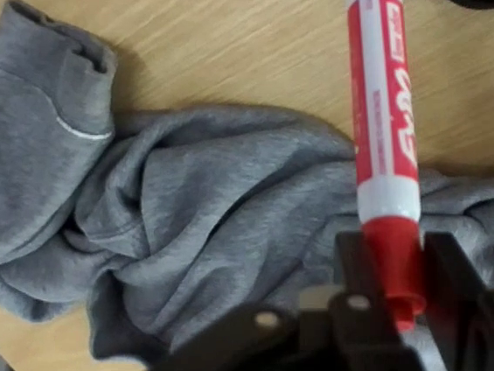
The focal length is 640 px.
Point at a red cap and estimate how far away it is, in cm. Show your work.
Location: (390, 230)
Endpoints: (386, 216), (418, 313)
Span in the image = sqrt((418 - 386)^2 + (313 - 216)^2) = 102 px
Real span: about 2.6 cm
Depth = focal length * real span / span in the image = 640 * 2.6 / 102 = 16.3 cm
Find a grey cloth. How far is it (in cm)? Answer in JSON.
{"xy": [164, 214], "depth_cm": 36.7}
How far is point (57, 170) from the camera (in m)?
0.379
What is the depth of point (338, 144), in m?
0.382
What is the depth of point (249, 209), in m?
0.364
